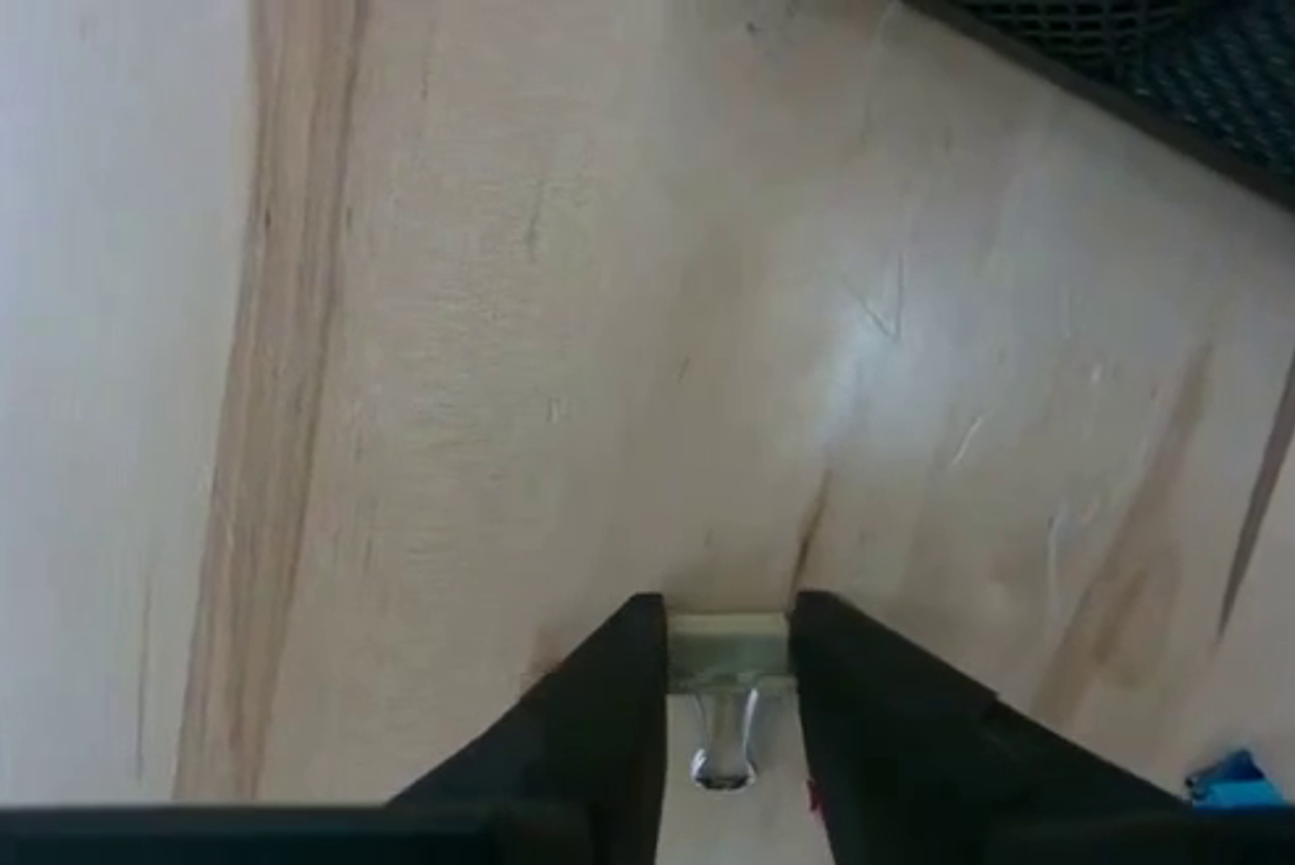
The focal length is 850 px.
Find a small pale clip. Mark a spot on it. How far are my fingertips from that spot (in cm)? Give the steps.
Where the fingertips would meet: at (732, 630), depth: about 11.0 cm
Small pale clip: at (728, 640), depth: about 10.5 cm
Forward = object depth - fingertip depth = 10.5 - 11.0 = -0.5 cm
Right of the fingertips: about -0.1 cm
Down from the fingertips: about 0.0 cm
Total distance = sqrt(forward^2 + right^2 + down^2) = sqrt((-0.5)^2 + (-0.1)^2 + 0.0^2) = 0.5 cm
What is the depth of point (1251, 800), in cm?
10.7
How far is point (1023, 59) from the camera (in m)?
0.092
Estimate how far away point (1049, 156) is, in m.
0.095
